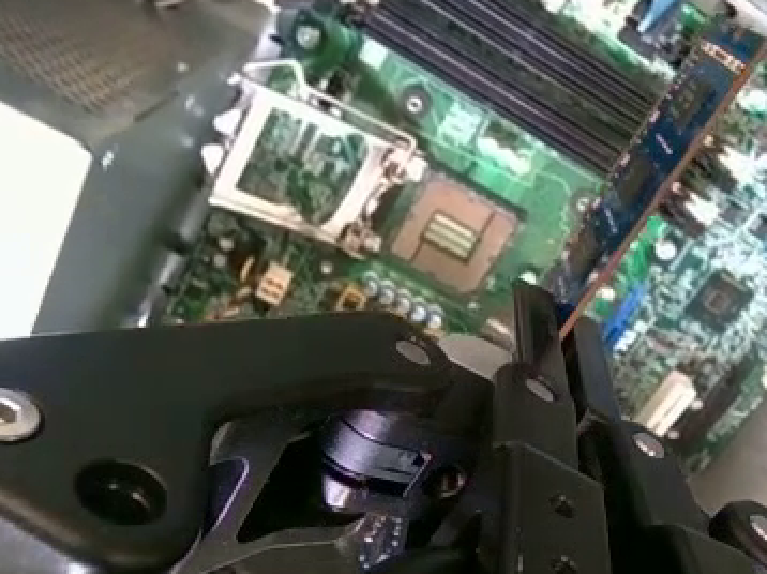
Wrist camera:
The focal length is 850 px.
Q: More than 9 cm wide: is that true of the processor chip at (455, 232)?
A: Nope
